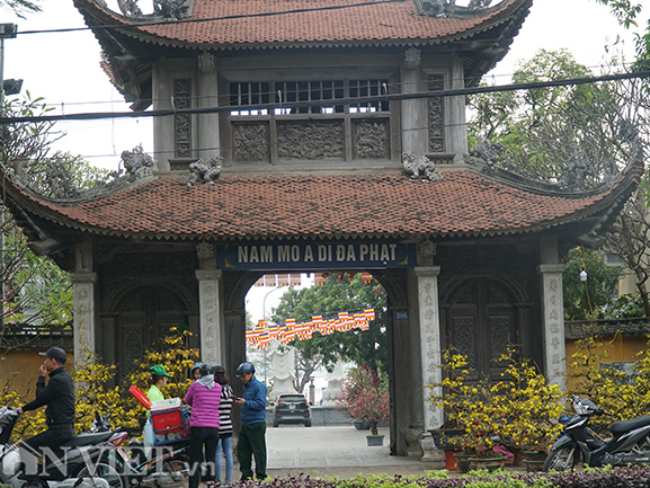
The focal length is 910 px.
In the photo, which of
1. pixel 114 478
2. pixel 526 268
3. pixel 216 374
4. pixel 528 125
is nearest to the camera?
pixel 114 478

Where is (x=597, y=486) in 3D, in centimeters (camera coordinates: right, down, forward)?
(289, 256, 961)

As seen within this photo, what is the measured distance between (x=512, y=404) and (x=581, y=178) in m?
4.49

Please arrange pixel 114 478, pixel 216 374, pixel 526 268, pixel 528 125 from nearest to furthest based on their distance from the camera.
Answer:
1. pixel 114 478
2. pixel 216 374
3. pixel 526 268
4. pixel 528 125

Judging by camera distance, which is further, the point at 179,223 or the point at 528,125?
the point at 528,125

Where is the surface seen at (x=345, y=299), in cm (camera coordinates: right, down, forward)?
(84, 228, 3756)

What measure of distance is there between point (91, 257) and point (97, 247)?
12.1 inches

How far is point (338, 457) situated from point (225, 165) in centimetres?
613

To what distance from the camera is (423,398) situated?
15.8 m

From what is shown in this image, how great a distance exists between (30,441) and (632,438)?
752cm

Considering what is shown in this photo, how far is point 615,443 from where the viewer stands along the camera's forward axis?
11.9 m

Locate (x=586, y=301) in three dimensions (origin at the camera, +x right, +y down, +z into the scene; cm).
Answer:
(717, 158, 2491)

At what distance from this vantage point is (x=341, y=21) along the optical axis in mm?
18733

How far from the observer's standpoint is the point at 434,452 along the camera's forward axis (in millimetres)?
15391

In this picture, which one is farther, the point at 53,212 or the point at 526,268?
the point at 526,268

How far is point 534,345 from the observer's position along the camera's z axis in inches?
660

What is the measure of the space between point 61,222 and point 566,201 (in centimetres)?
867

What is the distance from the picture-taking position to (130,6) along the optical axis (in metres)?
17.9

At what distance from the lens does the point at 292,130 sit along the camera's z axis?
17956 mm

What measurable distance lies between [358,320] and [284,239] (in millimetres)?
17290

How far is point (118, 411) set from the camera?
14.7m

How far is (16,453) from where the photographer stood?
32.0 feet

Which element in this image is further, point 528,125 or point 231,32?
point 528,125
